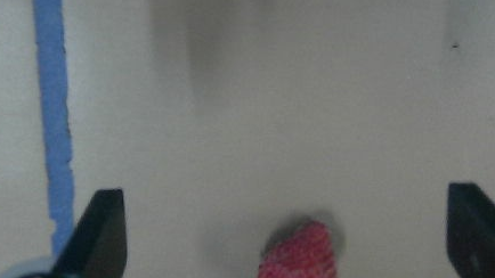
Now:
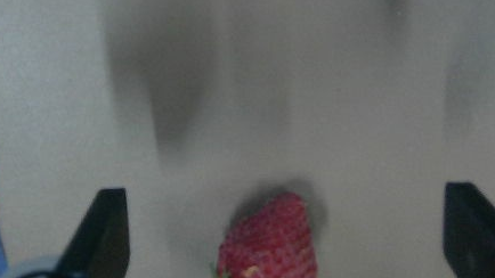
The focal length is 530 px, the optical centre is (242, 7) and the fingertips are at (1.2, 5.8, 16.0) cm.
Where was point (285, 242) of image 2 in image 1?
[315, 263]
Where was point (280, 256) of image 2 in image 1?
[311, 274]
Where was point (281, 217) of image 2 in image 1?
[310, 242]
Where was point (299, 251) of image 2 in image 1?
[326, 270]
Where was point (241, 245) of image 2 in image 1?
[279, 265]
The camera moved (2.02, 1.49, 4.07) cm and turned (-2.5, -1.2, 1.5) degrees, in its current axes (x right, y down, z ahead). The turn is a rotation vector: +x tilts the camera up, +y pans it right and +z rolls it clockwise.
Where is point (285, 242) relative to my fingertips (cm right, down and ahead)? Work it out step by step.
Match in image 1: (315, 263)
Lens distortion: small
With the camera's turn undone = (315, 263) rotated by (2.5, 1.2, -1.5) degrees = (331, 234)
Shift in x = 331 − 285 = 46 px
Pixels from centre = 331 − 242 = 89 px
Depth = (focal length × move right − pixels from centre × move ahead) / shift = (530 × 2.02 − 89 × 4.07) / 46 = (1070.6 − 362.23) / 46 = 708.37 / 46 = 15.4 cm
Right of the camera = (x − centre x) × depth / focal length = (285 − 242) × 15.4 / 530 = 1.2 cm
Down from the camera = (y − centre y) × depth / focal length = (242 − 7) × 15.4 / 530 = 6.8 cm
From the fingertips = (right, down, depth) − fingertips = (1.2, 6.8, 15.4) − (1.2, 5.8, 16.0) = (0.0, 1.0, -0.6) cm
Would closing now pinch that exact spot? maybe
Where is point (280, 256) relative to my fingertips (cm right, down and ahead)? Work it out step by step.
Match in image 1: (311, 274)
Lens distortion: small
With the camera's turn undone = (311, 274) rotated by (2.5, 1.2, -1.5) degrees = (327, 244)
Shift in x = 327 − 280 = 47 px
Pixels from centre = 327 − 242 = 85 px
Depth = (focal length × move right − pixels from centre × move ahead) / shift = (530 × 2.02 − 85 × 4.07) / 47 = (1070.6 − 345.95) / 47 = 724.65 / 47 = 15.4 cm
Right of the camera = (x − centre x) × depth / focal length = (280 − 242) × 15.4 / 530 = 1.1 cm
Down from the camera = (y − centre y) × depth / focal length = (256 − 7) × 15.4 / 530 = 7.2 cm
From the fingertips = (right, down, depth) − fingertips = (1.1, 7.2, 15.4) − (1.2, 5.8, 16.0) = (-0.1, 1.4, -0.6) cm
Would closing now pinch that exact spot? maybe
